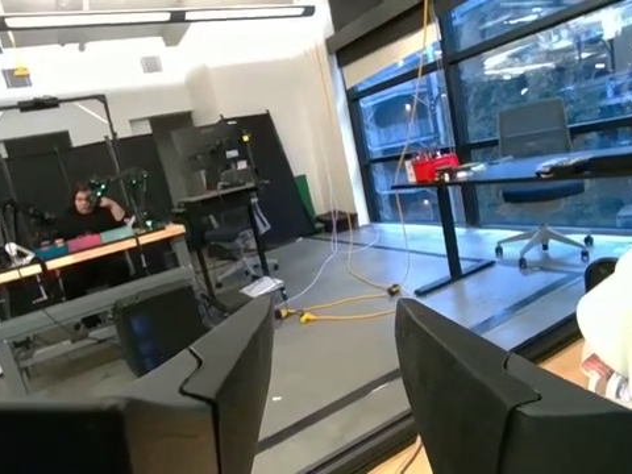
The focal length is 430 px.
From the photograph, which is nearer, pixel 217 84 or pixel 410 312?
pixel 410 312

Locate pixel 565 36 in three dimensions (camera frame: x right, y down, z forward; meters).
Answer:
(1.869, -1.509, 3.291)

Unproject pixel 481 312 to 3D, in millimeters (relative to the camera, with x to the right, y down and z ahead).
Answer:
(961, 443, 2533)

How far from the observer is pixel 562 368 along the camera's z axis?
1.476ft

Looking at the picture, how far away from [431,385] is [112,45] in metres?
5.338

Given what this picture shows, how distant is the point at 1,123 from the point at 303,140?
3069 millimetres

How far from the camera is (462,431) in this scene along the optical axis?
73 millimetres

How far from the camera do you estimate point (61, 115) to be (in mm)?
3271

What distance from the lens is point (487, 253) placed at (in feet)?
11.546

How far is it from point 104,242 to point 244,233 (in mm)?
1305

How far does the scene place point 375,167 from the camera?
201.83 inches

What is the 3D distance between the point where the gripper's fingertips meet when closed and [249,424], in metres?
0.038

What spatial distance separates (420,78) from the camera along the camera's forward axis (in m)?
4.338

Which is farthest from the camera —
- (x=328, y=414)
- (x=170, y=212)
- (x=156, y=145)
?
(x=156, y=145)

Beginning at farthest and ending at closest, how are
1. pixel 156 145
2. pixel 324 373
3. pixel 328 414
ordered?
1. pixel 156 145
2. pixel 324 373
3. pixel 328 414

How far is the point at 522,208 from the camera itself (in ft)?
12.641

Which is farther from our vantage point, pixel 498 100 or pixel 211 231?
pixel 498 100

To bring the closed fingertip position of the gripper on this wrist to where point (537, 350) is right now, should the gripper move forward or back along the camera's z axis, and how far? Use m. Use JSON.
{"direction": "forward", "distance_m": 0.363}

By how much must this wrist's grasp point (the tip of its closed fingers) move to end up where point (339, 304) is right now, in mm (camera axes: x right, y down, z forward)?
(156, 466, 2957)

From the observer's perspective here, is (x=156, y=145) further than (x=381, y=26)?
No

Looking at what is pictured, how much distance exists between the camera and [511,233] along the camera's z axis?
154.90 inches

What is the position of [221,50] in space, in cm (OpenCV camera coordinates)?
(-107.9, -212.4, 481.3)

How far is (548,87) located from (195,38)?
3.596 metres

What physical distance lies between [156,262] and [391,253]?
218.1 cm

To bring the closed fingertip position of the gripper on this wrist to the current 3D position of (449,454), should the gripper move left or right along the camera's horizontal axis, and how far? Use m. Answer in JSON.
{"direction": "right", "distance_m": 0.020}

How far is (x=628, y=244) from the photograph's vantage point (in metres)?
3.057

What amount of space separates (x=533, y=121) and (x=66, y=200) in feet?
12.376
